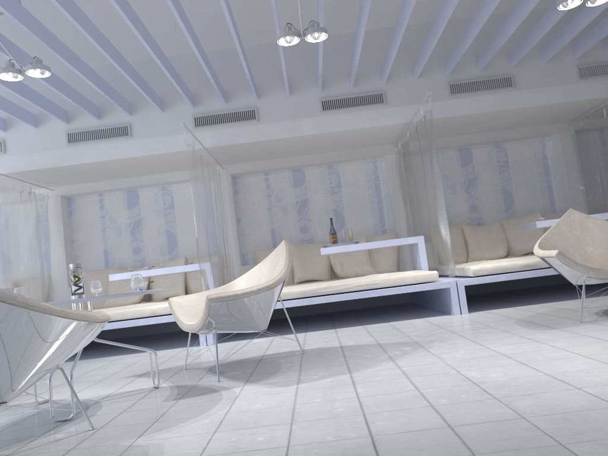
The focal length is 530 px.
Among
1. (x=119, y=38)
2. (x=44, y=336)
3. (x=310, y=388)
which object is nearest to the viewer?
(x=44, y=336)

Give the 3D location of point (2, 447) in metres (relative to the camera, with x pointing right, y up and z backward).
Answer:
(-1.16, -0.85, -2.03)

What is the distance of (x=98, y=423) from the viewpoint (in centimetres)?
223

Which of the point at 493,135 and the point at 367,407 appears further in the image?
the point at 493,135

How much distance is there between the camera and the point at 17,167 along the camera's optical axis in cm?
576

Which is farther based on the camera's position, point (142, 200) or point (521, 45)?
point (142, 200)

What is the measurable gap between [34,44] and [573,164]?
630 centimetres

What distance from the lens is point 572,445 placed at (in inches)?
53.4

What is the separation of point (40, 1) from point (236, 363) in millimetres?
3499

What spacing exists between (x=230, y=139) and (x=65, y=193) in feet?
8.29

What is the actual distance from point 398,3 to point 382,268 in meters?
2.97

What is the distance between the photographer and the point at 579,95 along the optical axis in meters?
5.68

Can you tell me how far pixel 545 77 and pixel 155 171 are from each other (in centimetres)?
466

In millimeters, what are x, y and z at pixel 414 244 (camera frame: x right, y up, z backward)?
(1173, -179, -5578)

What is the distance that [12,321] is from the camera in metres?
1.69

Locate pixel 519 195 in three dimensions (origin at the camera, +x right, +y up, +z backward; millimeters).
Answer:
(2784, 426, -6812)

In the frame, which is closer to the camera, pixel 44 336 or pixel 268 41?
pixel 44 336

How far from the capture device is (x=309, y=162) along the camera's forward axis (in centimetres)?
671

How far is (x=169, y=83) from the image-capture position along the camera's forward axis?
5.80m

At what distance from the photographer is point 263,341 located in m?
4.37

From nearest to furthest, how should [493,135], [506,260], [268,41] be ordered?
[506,260] → [268,41] → [493,135]

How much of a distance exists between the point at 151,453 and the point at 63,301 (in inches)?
36.8

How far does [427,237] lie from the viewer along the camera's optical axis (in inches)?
215
